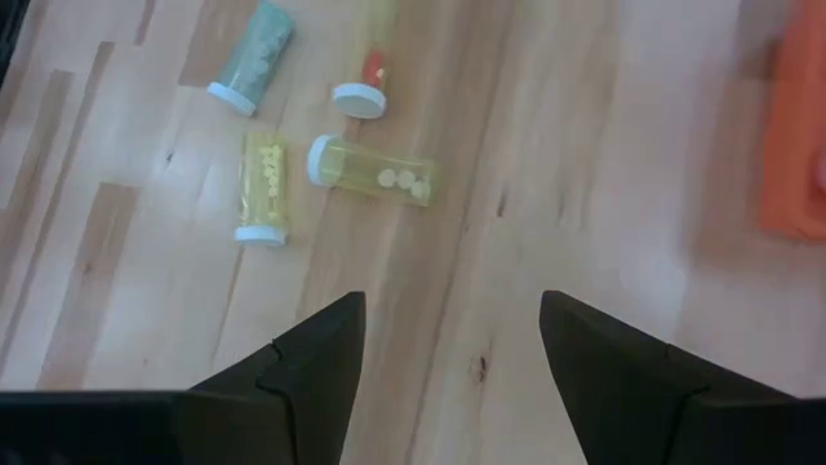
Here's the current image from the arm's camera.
(1) From the wrist camera view, is the pill bottle at (349,167) on the gripper's left side?
Solution: Yep
(2) Project the fingertip-to-pill bottle at (349,167) vector onto the approach axis: how long is it? No need to be exact. Say it as you would aloud.
Solution: Twelve centimetres
